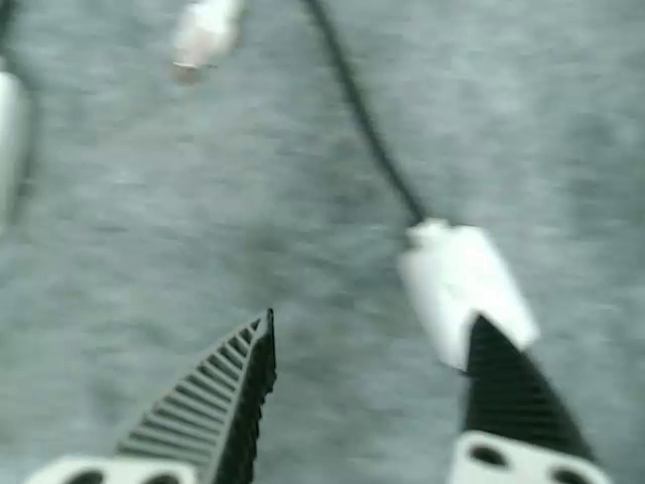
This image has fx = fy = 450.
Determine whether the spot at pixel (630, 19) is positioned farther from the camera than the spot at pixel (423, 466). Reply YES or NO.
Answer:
YES.
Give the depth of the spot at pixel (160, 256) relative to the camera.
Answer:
Approx. 159mm.
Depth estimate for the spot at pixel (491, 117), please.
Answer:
Approx. 190mm.
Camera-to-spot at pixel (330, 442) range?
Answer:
Approx. 166mm.
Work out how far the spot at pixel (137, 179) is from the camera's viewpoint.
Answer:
Approx. 159mm.
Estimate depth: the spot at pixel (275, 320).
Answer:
Approx. 165mm.
